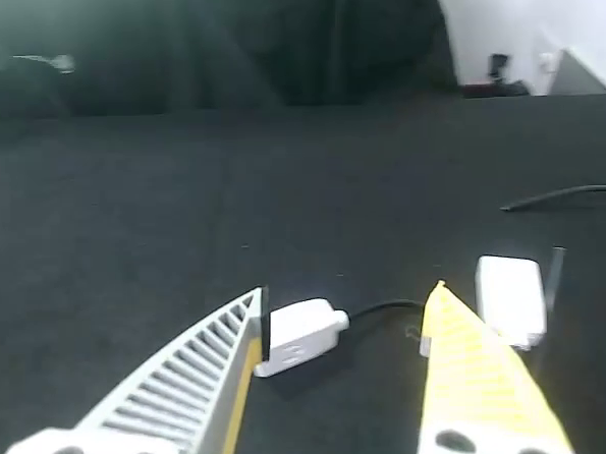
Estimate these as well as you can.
The distance from the camera to the spot at pixel (357, 40) is 43.7 cm.
Looking at the spot at pixel (223, 253) and the spot at pixel (108, 91), the one further back is the spot at pixel (108, 91).
Of the spot at pixel (273, 156) and the spot at pixel (292, 306), the lower depth value goes to the spot at pixel (292, 306).
The spot at pixel (108, 91) and the spot at pixel (292, 306) sit about 33.3 cm from each other.
As for the spot at pixel (462, 430) and the spot at pixel (462, 100), the farther away is the spot at pixel (462, 100).
The distance from the spot at pixel (273, 156) to the spot at pixel (462, 430) is 31.3 cm.
